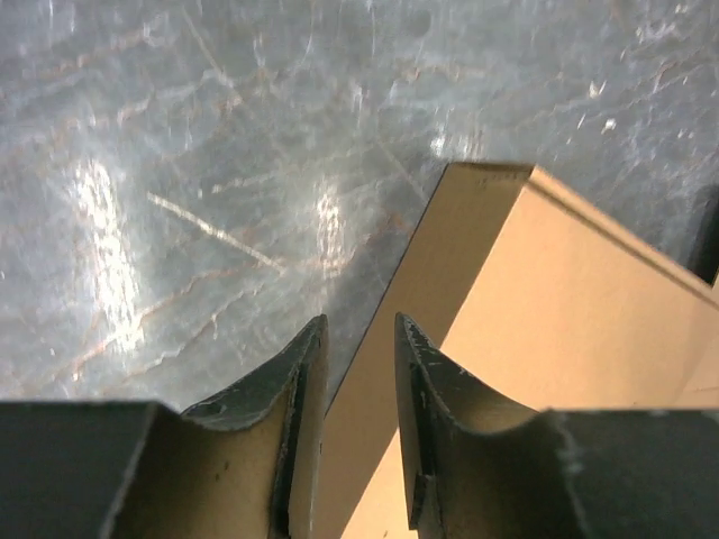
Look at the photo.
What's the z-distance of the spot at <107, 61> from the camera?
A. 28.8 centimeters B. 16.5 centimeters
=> B
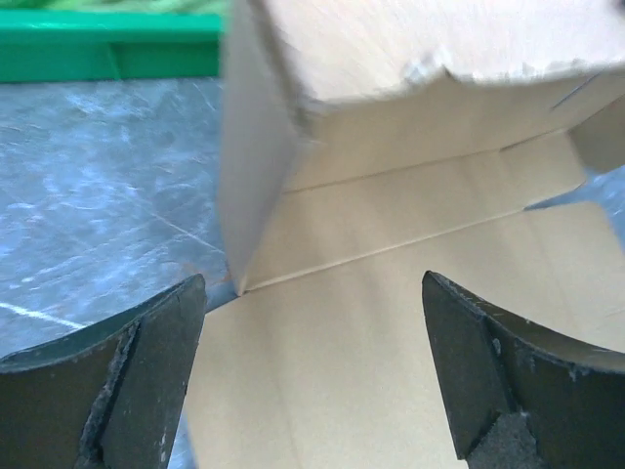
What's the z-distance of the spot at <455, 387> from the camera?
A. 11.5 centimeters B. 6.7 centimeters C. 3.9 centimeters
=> A
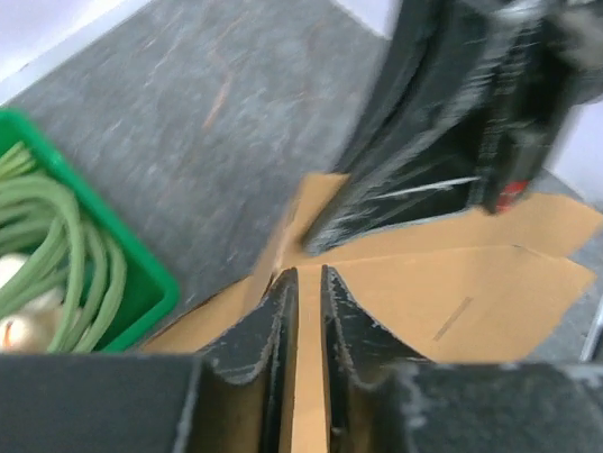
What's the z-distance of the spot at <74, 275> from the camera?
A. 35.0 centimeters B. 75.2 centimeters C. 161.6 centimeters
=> A
